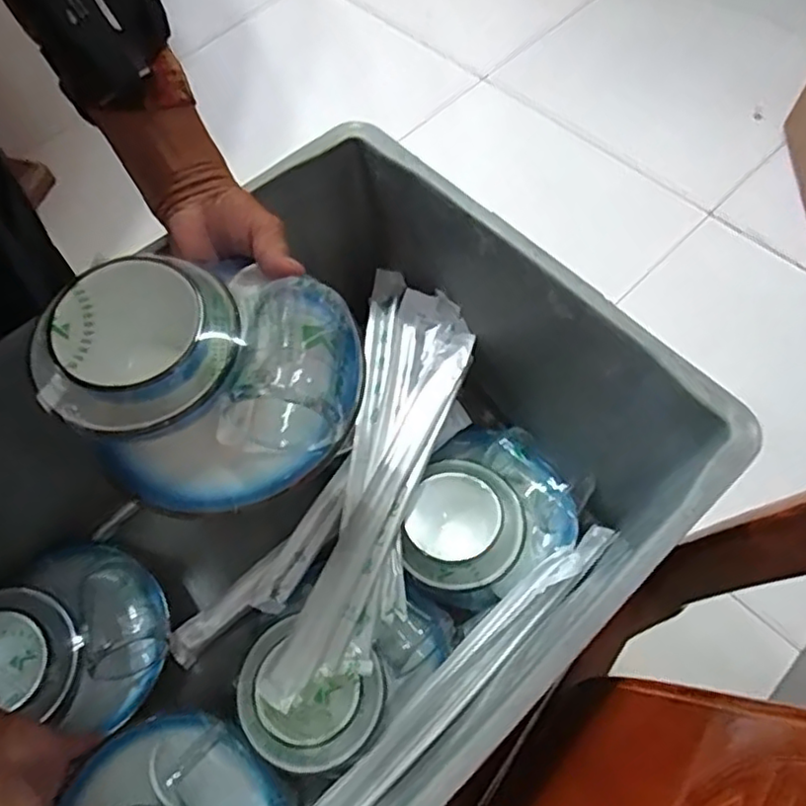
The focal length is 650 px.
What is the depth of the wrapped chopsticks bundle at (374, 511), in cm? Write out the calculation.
Edge pixels: (416, 289), (288, 711)
Physical size ≈ 35.2 cm
Apparent size = √((416 − 288)² + (711 − 289)²) = 441 px
Depth = focal length × physical size / apparent size = 650 × 35.2 / 441 = 51.9 cm
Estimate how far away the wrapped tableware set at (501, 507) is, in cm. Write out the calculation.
Edge pixels: (405, 576), (555, 464)
Physical size ≈ 15.4 cm
Apparent size = √((555 − 405)² + (576 − 464)²) = 187 px
Depth = focal length × physical size / apparent size = 650 × 15.4 / 187 = 53.5 cm
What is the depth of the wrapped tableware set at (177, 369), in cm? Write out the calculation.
Edge pixels: (30, 371), (363, 371)
Physical size ≈ 17.9 cm
Apparent size = 363 − 30 = 333 px
Depth = focal length × physical size / apparent size = 650 × 17.9 / 333 = 34.9 cm
